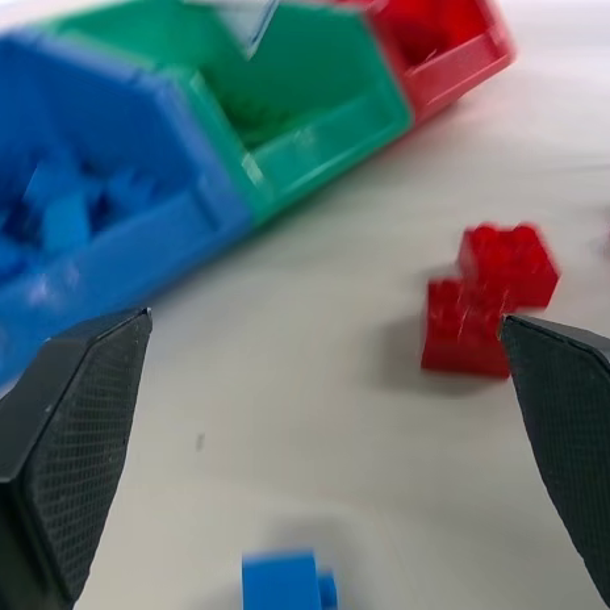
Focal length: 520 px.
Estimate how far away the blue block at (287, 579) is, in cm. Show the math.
Physical size ≈ 2.3 cm
Edge pixels: (242, 579), (334, 579)
Apparent size = 334 - 242 = 92 px
Distance from the camera = focal length × physical size / apparent size = 520 × 2.3 / 92 = 13.0 cm
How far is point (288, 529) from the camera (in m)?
0.15
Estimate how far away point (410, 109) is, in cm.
27.9
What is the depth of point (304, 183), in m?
0.24
